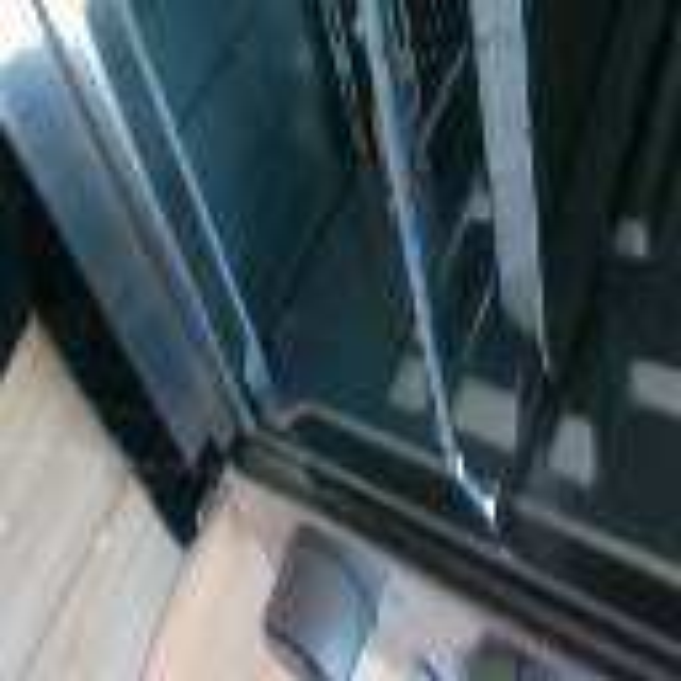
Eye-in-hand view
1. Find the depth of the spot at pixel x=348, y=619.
approximately 19.8 centimeters
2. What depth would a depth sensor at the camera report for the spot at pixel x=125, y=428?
approximately 18.0 centimeters
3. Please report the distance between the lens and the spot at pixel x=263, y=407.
approximately 20.3 centimeters
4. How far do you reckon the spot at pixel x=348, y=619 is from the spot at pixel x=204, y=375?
approximately 7.0 centimeters
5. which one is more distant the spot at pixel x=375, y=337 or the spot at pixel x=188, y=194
the spot at pixel x=375, y=337
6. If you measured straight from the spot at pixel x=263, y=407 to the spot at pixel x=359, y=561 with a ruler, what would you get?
approximately 4.5 centimeters
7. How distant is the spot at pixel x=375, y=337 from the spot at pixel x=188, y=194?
approximately 6.6 centimeters
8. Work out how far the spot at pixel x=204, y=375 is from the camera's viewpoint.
approximately 19.1 centimeters
